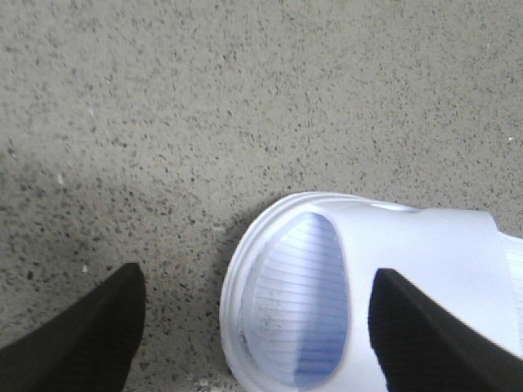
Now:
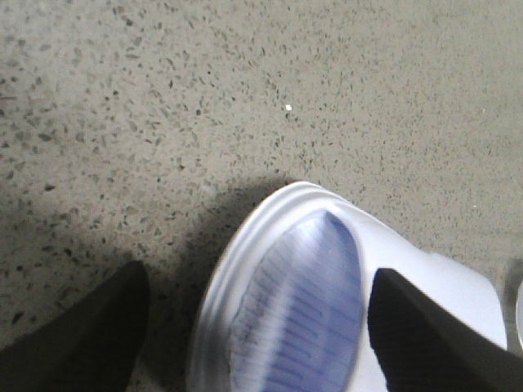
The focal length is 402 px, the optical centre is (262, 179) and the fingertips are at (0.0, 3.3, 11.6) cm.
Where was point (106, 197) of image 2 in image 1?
[147, 260]
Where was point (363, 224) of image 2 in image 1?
[342, 211]
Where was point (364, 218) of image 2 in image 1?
[346, 205]
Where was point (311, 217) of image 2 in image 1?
[298, 221]
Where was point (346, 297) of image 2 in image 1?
[337, 283]
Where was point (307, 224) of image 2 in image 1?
[297, 228]
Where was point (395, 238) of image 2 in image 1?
[379, 209]
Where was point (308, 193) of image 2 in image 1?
[290, 203]
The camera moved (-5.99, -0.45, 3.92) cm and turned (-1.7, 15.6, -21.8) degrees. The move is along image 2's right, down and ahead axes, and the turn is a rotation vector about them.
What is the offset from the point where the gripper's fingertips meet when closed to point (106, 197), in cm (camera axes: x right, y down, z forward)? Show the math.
In image 1: (147, 260)
Lens distortion: small
Corrected for the turn = (147, 260) rotated by (1.7, -15.6, 21.8) degrees = (-5, 181)
Parallax in x = -5 − 106 = -111 px
Pixels from centre = -5 − 262 = -267 px
Depth = (focal length × move right − pixels from centre × move ahead) ÷ parallax = (402 × (-5.99) − (-267) × 3.92) ÷ (-111) = (-2407.98 − (-1046.64)) ÷ (-111) = -1361.34 ÷ (-111) = 12.3 cm
Right of the camera = (x − centre x) × depth ÷ focal length = (106 − 262) × 12.3 ÷ 402 = -4.8 cm
Down from the camera = (y − centre y) × depth ÷ focal length = (197 − 179) × 12.3 ÷ 402 = 0.6 cm
From the fingertips = (right, down, depth) − fingertips = (-4.8, 0.6, 12.3) − (0.0, 3.3, 11.6) = (-4.8, -2.7, 0.7) cm
Between the fingers? no
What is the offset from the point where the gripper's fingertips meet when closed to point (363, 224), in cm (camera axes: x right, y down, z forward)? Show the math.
In image 1: (342, 211)
Lens distortion: small
Corrected for the turn = (342, 211) rotated by (1.7, -15.6, 21.8) degrees = (219, 205)
Parallax in x = 219 − 363 = -144 px
Pixels from centre = 219 − 262 = -43 px
Depth = (focal length × move right − pixels from centre × move ahead) ÷ parallax = (402 × (-5.99) − (-43) × 3.92) ÷ (-144) = (-2407.98 − (-168.56)) ÷ (-144) = -2239.42 ÷ (-144) = 15.6 cm
Right of the camera = (x − centre x) × depth ÷ focal length = (363 − 262) × 15.6 ÷ 402 = 3.9 cm
Down from the camera = (y − centre y) × depth ÷ focal length = (224 − 179) × 15.6 ÷ 402 = 1.7 cm
From the fingertips = (right, down, depth) − fingertips = (3.9, 1.7, 15.6) − (0.0, 3.3, 11.6) = (3.9, -1.6, 4.0) cm
Between the fingers? no
